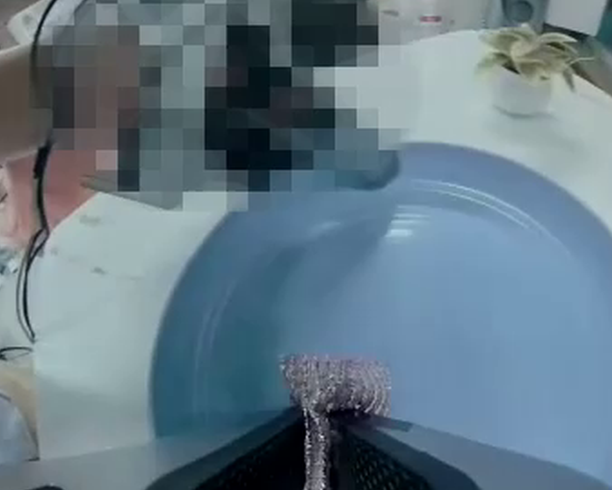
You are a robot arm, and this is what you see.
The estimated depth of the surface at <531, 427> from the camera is 8.6 centimetres.
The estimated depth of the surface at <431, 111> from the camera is 23.5 centimetres.
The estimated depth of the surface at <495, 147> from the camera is 19.2 centimetres.
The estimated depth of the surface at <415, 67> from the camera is 29.1 centimetres.
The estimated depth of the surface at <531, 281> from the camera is 12.3 centimetres.
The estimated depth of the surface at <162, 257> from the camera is 20.3 centimetres.
